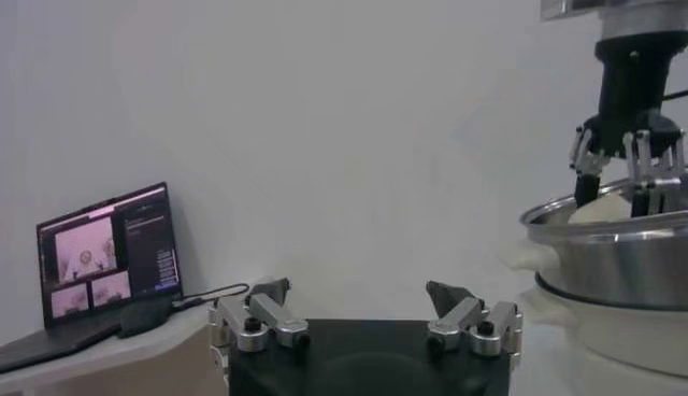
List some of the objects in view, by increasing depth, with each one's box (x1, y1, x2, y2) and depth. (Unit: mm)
silver metal steamer pot: [520, 180, 688, 311]; 283 mm
white electric cooker: [502, 197, 688, 396]; 302 mm
black laptop: [0, 183, 182, 372]; 799 mm

